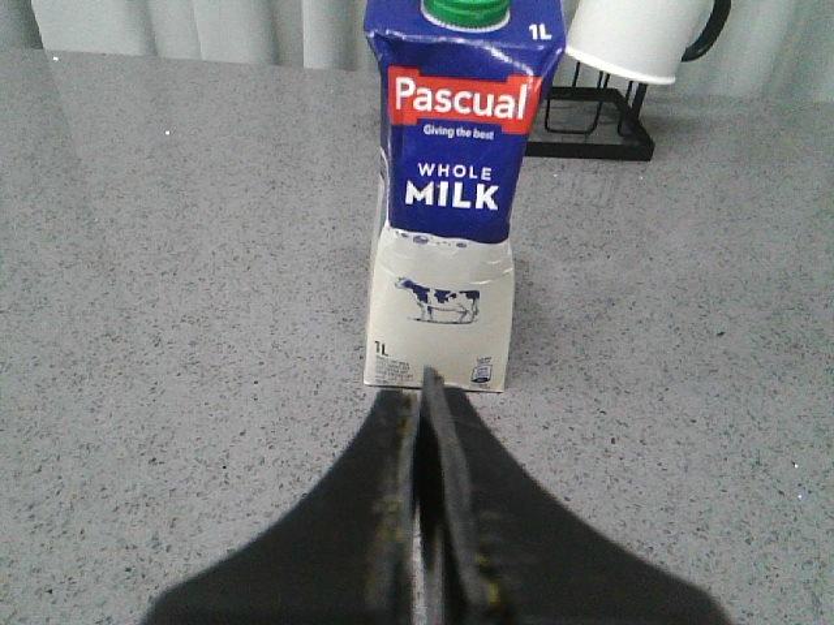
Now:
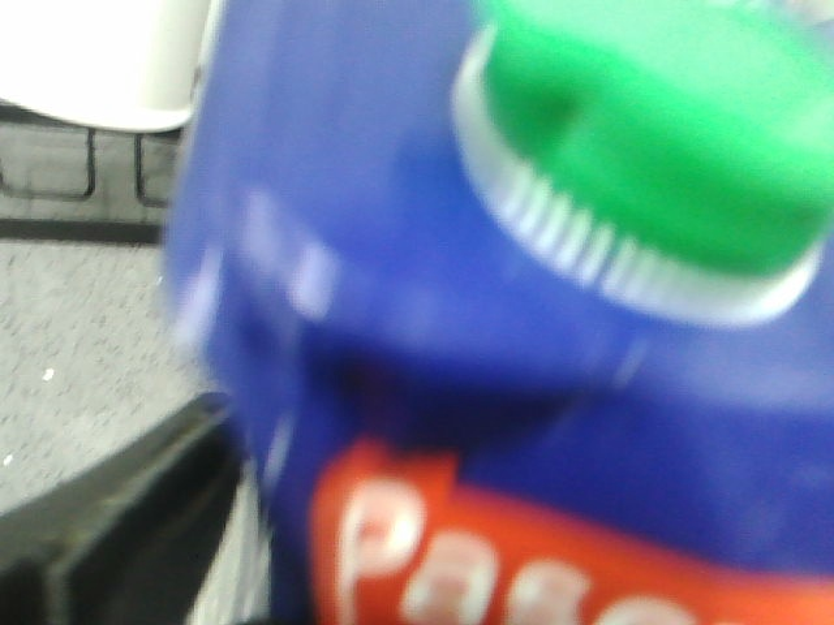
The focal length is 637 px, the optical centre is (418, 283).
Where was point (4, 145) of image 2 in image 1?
hidden
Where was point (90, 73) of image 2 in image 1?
[648, 50]
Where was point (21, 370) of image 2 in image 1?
[601, 213]
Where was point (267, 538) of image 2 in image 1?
on the gripper
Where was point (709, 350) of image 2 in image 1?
out of view
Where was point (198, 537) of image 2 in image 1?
on the gripper
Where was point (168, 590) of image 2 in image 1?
on the gripper
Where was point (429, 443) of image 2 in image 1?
on the gripper
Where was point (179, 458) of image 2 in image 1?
on the gripper
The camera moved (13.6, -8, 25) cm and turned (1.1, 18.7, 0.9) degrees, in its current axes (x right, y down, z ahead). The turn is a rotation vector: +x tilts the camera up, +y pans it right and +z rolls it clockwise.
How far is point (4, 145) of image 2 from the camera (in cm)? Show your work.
Match in image 1: hidden, so can't triangulate
Estimated depth ≈ 38.6 cm
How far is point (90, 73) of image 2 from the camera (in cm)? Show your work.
Match in image 1: (648, 50)
Lens distortion: small
Corrected for the turn = (648, 50) rotated by (-1.1, -18.7, -0.9) degrees = (427, 75)
Disparity in x = 427 − 90 = 337 px
Pixels from centre = 427 − 418 = 9 px
Depth = (focal length × move right − pixels from centre × move ahead) / disparity = (637 × 13.6 − 9 × 25) / 337 = (8663.2 − 225) / 337 = 8438.2 / 337 = 25.0 cm
